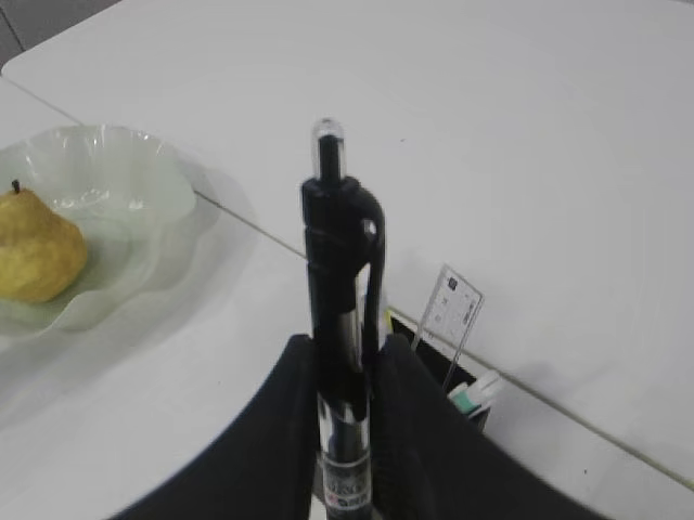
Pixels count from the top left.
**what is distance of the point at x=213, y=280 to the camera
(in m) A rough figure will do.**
0.43 meters

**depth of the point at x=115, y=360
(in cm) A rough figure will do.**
39 centimeters

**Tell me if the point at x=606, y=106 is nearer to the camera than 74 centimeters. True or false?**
true

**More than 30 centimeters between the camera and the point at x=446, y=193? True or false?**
true

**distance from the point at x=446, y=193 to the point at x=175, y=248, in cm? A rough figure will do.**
24 centimeters

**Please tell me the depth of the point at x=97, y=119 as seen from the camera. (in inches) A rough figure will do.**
23 inches

